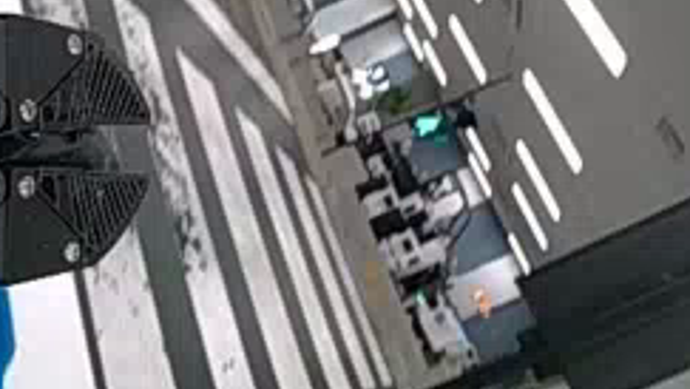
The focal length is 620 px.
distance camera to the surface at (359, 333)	564 centimeters.
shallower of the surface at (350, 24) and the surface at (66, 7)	The surface at (66, 7).
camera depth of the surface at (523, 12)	586 centimeters.
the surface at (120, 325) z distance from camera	199 centimeters.
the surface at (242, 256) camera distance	341 centimeters.
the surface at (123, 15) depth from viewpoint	317 centimeters.
